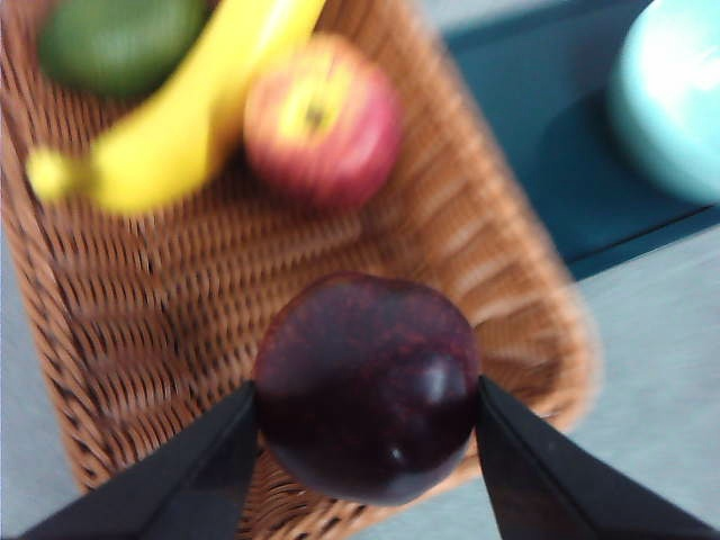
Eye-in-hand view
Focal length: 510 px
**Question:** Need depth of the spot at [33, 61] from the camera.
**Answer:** 24.4 cm.

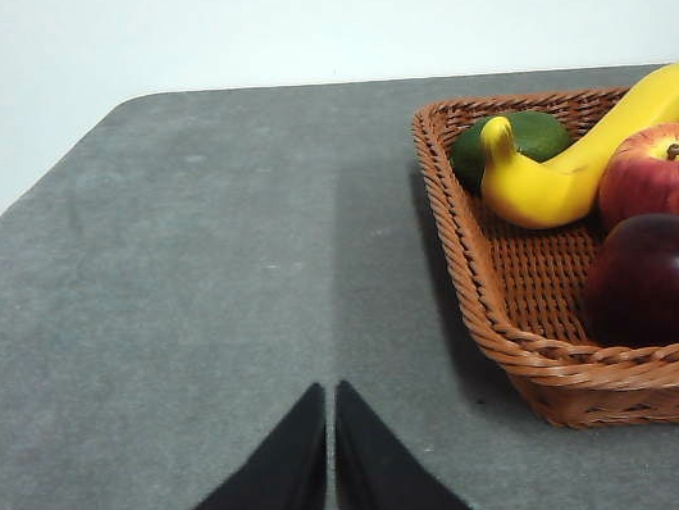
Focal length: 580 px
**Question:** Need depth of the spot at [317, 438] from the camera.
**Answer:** 9.7 cm.

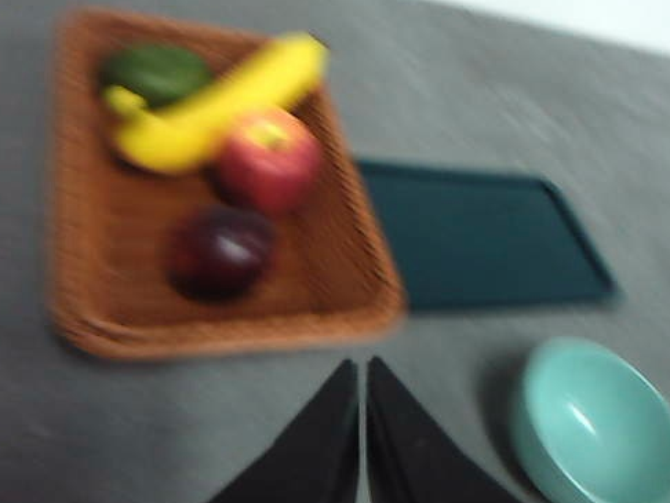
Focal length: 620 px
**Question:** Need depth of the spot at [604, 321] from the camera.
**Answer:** 54.7 cm.

